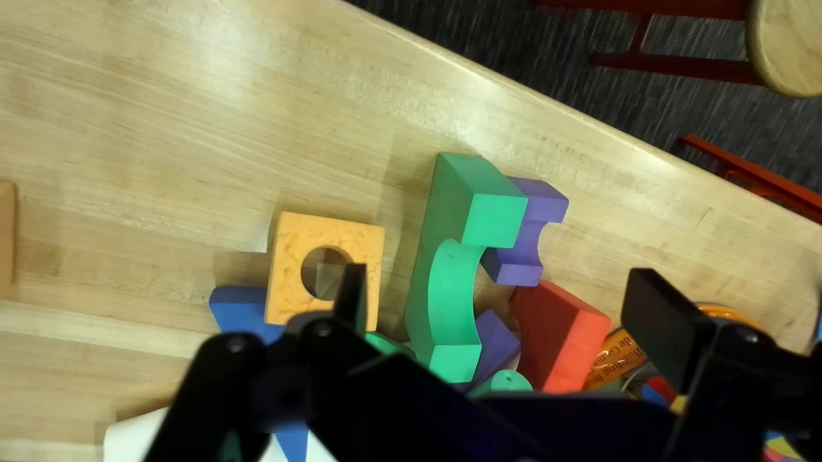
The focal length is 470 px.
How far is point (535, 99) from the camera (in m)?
0.350
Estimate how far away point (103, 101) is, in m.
0.283
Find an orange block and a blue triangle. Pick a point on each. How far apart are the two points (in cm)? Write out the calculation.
Orange block: at (563, 326), depth ~ 36.0 cm
Blue triangle: at (235, 302), depth ~ 32.6 cm
Gap across the image ~ 23.9 cm
Depth gap = 36.0 - 32.6 = 3.4 cm
Total distance = sqrt(gap across the image**2 + depth gap**2) = sqrt(23.9**2 + 3.4**2) = 24.1 cm
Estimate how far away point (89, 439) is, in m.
0.391
